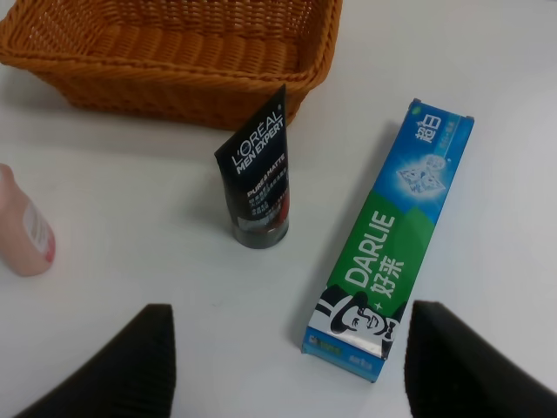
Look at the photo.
Q1. i need the depth for the spot at pixel (x=334, y=382)
In cm, please.
A1. Around 36.9 centimetres.

Q2. For the spot at pixel (x=439, y=40) and the table at (x=149, y=262), which is farther from the camera?
A2. The farther one is the spot at pixel (x=439, y=40).

Q3. In this picture, how far from the camera is the spot at pixel (x=116, y=211) (cm)?
A3. Approximately 45.5 centimetres.

Q4. Which object lies further away from the lens, the spot at pixel (x=317, y=380) or the spot at pixel (x=43, y=145)?
A4. The spot at pixel (x=43, y=145) lies farther out.

Q5. Report the depth value at the spot at pixel (x=79, y=239). In cm, please.
A5. Depth: 43.8 centimetres.

